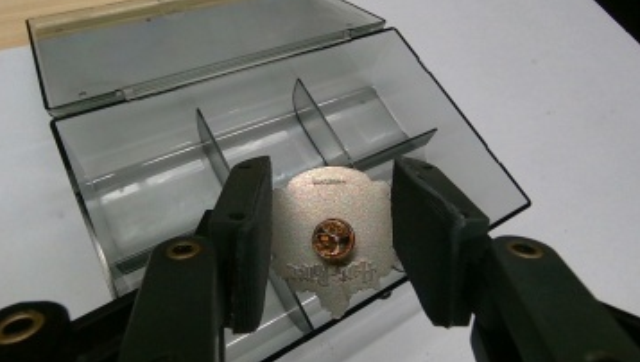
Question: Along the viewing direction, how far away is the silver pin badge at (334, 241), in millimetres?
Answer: It's about 106 millimetres away.

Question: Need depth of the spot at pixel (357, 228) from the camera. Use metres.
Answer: About 0.108 metres from the camera.

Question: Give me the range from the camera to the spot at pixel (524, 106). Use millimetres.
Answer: I'd estimate 295 millimetres.

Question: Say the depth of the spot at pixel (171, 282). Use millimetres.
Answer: The depth is 63 millimetres.

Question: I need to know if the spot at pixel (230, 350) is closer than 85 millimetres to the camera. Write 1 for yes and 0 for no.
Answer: 0

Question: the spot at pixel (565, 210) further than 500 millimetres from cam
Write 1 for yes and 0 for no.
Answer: 0

